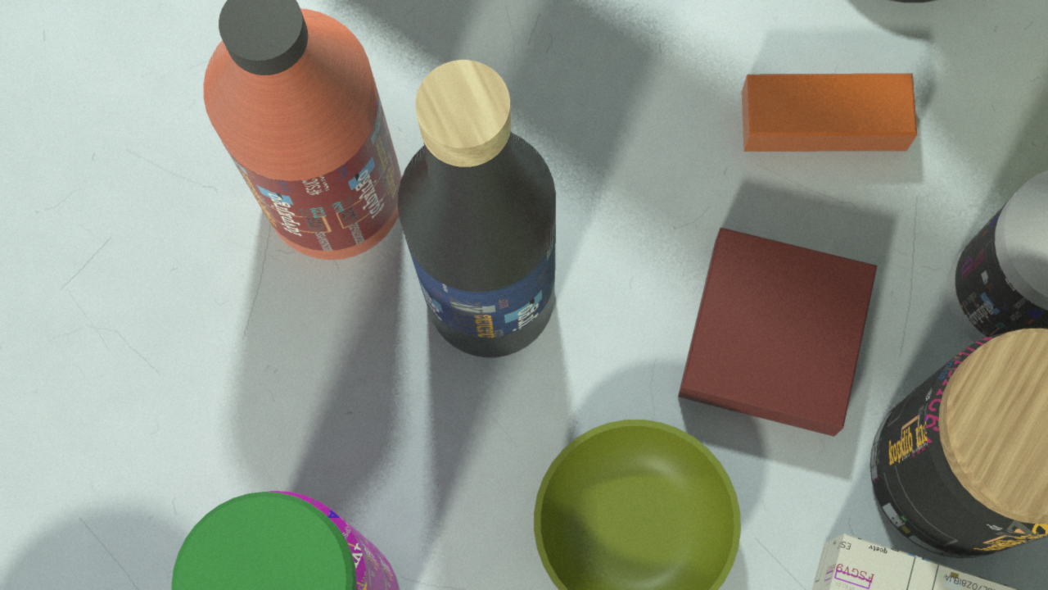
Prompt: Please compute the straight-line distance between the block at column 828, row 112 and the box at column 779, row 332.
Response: 10.9 cm

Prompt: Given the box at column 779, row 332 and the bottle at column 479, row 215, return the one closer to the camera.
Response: the bottle

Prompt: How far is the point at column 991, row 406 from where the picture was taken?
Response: 53.8 cm

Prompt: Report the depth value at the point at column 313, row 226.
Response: 64.0 cm

